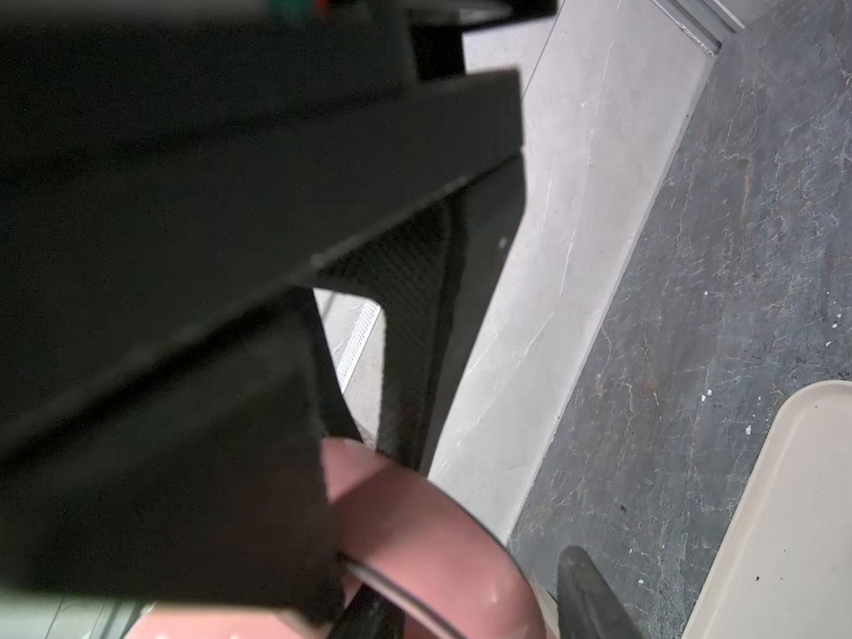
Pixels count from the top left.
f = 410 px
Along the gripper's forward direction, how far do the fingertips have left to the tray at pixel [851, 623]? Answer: around 7.4 cm
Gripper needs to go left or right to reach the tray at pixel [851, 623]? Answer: right
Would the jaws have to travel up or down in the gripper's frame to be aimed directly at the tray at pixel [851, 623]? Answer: down
